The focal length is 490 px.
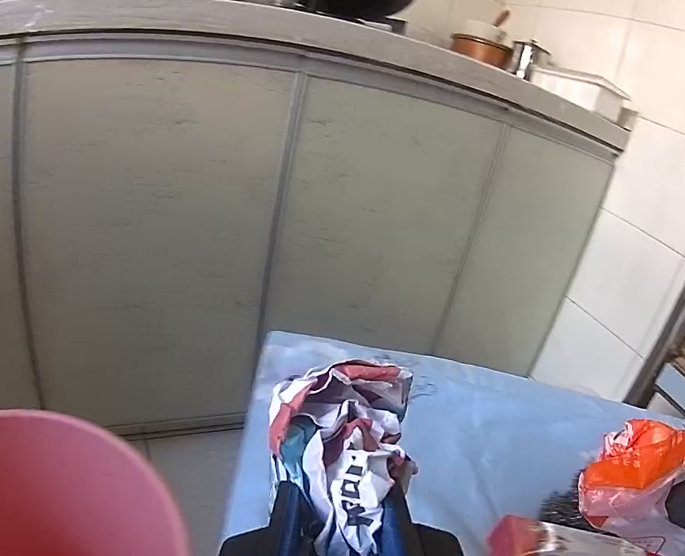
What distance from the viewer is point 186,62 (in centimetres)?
58.7

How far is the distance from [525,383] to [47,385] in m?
0.725

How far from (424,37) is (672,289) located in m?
0.934

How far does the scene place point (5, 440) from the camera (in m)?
0.249

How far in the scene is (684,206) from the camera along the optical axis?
2.767ft

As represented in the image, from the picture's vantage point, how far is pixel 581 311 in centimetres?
109.8

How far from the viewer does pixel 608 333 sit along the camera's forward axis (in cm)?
102.7

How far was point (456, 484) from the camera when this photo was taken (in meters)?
0.300

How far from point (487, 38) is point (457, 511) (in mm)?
1239

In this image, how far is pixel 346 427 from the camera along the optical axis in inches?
4.55

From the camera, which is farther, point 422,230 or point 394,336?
point 394,336

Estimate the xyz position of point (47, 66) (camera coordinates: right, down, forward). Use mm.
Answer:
(-371, -295, 504)

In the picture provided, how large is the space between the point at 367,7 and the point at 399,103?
27.5cm

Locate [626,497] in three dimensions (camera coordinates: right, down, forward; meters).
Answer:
(0.101, 0.072, 0.136)

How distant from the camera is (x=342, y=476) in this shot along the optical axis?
0.102 meters

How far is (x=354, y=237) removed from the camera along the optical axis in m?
0.822

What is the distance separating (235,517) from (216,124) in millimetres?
547

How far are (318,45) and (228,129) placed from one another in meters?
0.174

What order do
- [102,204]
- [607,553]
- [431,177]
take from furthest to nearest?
[431,177] → [102,204] → [607,553]

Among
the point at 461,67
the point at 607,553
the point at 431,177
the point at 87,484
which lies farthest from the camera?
the point at 431,177

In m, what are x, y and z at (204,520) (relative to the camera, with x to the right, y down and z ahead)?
(-0.242, 0.409, 0.737)

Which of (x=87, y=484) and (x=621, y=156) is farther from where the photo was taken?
(x=621, y=156)

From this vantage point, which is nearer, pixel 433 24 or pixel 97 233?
pixel 97 233
